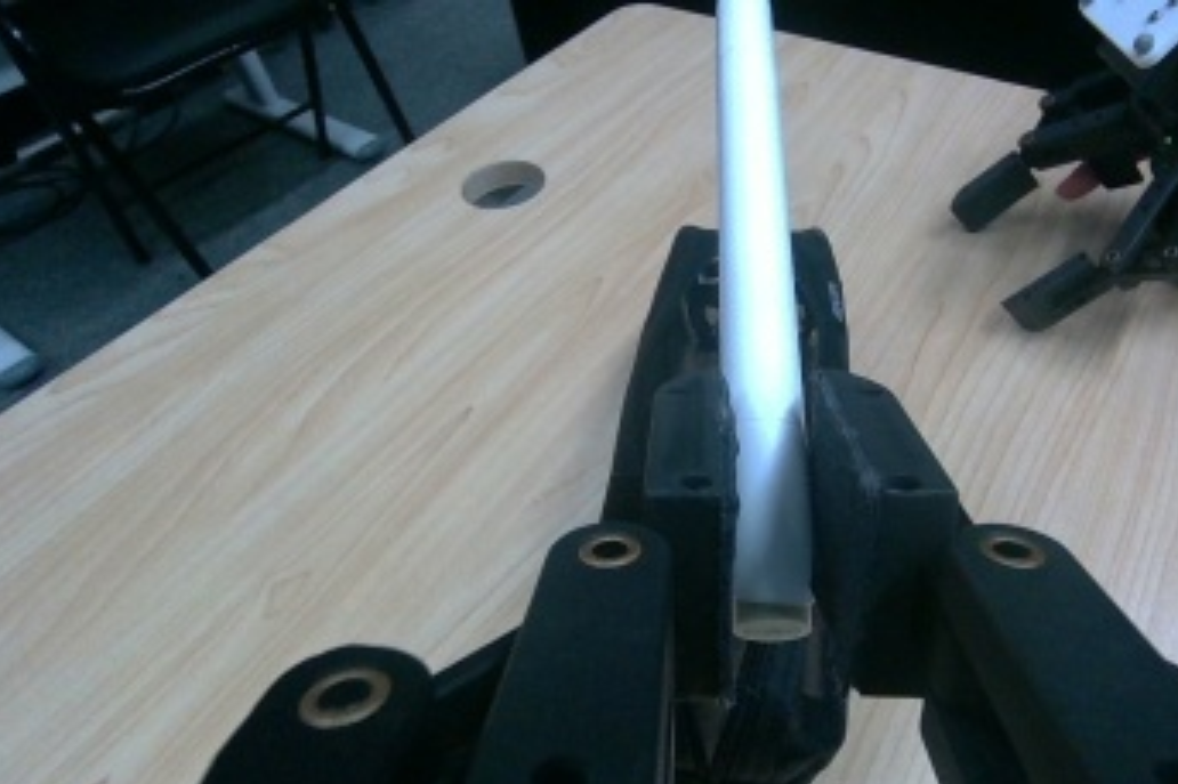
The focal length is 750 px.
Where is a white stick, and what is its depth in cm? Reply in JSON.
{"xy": [755, 265], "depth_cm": 12.1}
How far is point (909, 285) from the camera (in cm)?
36.7
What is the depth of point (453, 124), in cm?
48.5
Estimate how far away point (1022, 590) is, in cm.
6.7
